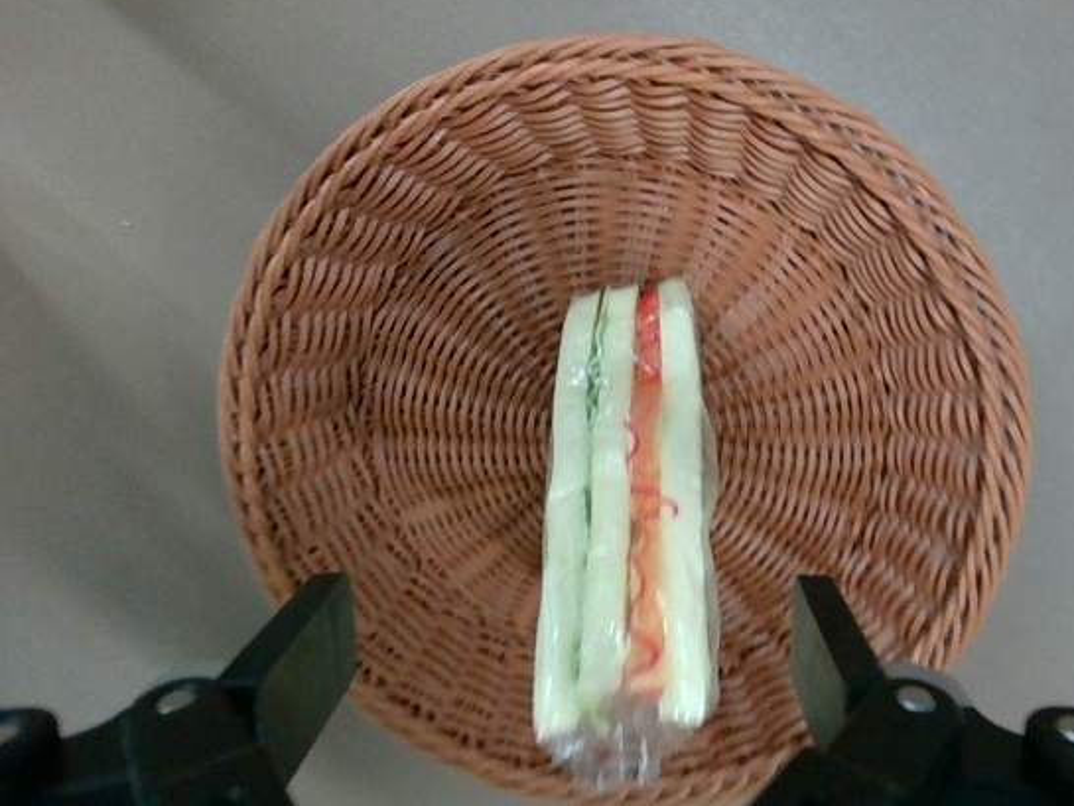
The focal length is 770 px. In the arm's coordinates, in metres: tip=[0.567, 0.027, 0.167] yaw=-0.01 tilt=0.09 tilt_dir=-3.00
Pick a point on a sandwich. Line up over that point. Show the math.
Sandwich: at (627, 511)
Where the gripper would land: (619, 461)
Gap right in the picture ≈ 0.003 m
Gap up in the picture ≈ -0.013 m
Picture right, in the arm's axes = (cos(yaw), sin(yaw)) = (cos(-0.01), sin(-0.01)) = (1.000, -0.010)
Picture up, in the arm's axes = (-sin(yaw), cos(yaw)) = (0.010, 1.000)
Move = gap right * picture right + gap up * picture up = 0.003 * (1.000, -0.010) + (-0.013) * (0.010, 1.000) = (0.003, -0.013) m
Goal = tip + move = (0.567, 0.027) + (0.003, -0.013) = (0.570, 0.014) m
Length of the move = sqrt(0.003^2 + (-0.013)^2) = 0.013 m
Lined up already (within 0.02 m)? 0.013 < 0.02, so yes
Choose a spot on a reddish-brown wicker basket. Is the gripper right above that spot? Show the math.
Reddish-brown wicker basket: at (395, 355)
Where the gripper would land: (619, 461)
Gap right in the picture ≈ -0.102 m
Gap up in the picture ≈ 0.019 m
Picture right, in the arm's axes = (cos(yaw), sin(yaw)) = (cos(-0.01), sin(-0.01)) = (1.000, -0.010)
Picture up, in the arm's axes = (-sin(yaw), cos(yaw)) = (0.010, 1.000)
Move = gap right * picture right + gap up * picture up = -0.102 * (1.000, -0.010) + 0.019 * (0.010, 1.000) = (-0.102, 0.020) m
Goal = tip + move = (0.567, 0.027) + (-0.102, 0.020) = (0.465, 0.047) m
Length of the move = sqrt((-0.102)^2 + 0.020^2) = 0.104 m
Lined up (within 0.02 m)? 0.104 >= 0.02, so no
